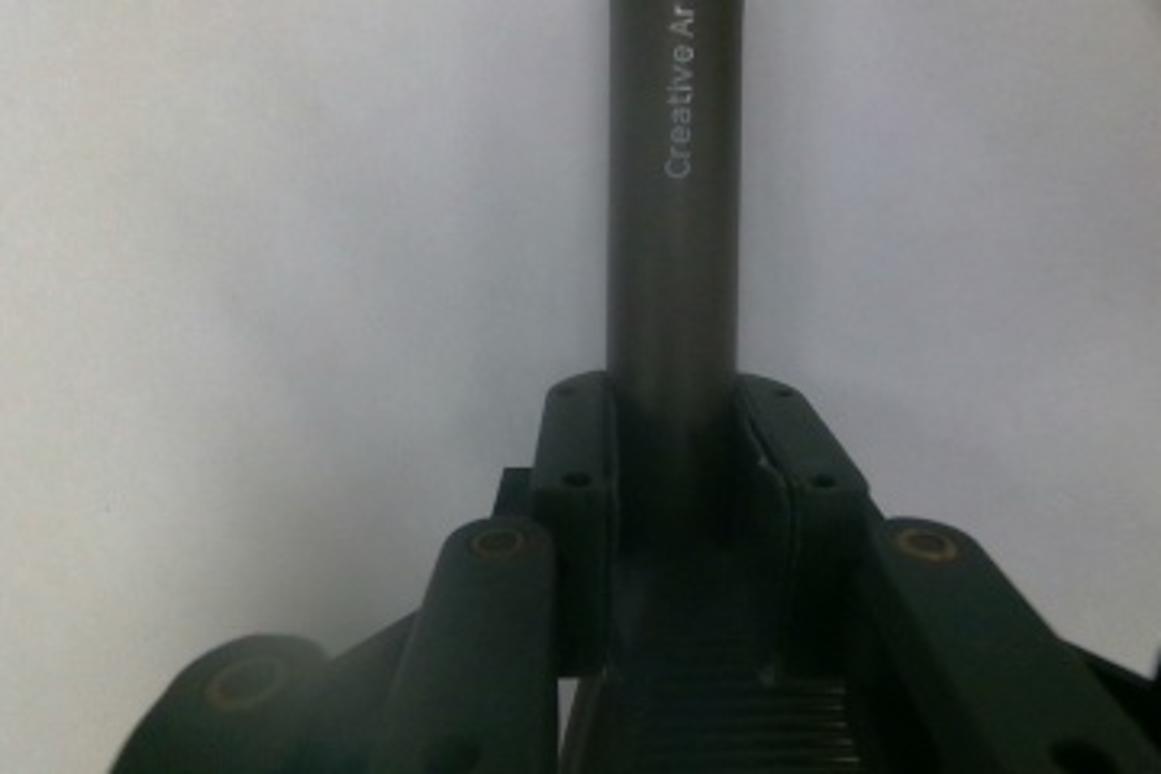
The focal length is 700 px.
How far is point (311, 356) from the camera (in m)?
0.12
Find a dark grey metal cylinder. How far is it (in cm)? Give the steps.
Position in the image: (675, 37)
Edge pixels: (609, 274), (735, 276)
Apparent size = √((735 - 609)² + (276 - 274)²) = 126 px
Real size ≈ 1.5 cm
Distance from the camera = focal length × real size / apparent size = 700 × 1.5 / 126 = 8.3 cm
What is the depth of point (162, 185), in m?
0.12
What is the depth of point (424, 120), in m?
0.12
